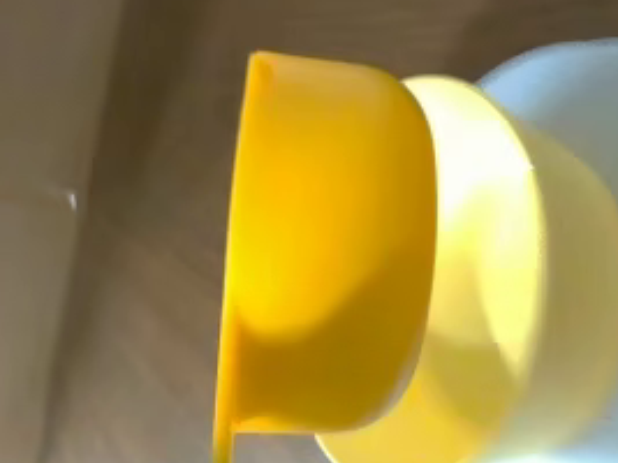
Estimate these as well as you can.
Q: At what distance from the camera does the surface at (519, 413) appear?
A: Approx. 0.176 metres
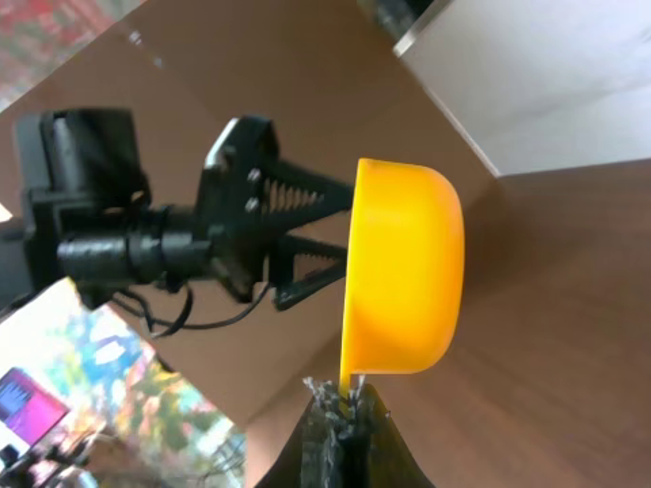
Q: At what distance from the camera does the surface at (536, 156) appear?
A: Approx. 0.821 metres
